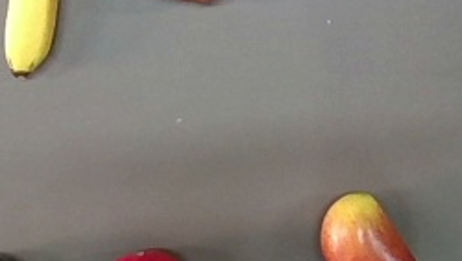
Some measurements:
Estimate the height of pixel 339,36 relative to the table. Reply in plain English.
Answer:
Measured up from the table, pixel 339,36 is at 0.0 cm.
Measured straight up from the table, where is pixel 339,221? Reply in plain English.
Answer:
Pixel 339,221 is 3.9 cm above the table.
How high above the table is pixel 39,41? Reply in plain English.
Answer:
Pixel 39,41 is 2.2 cm above the table.
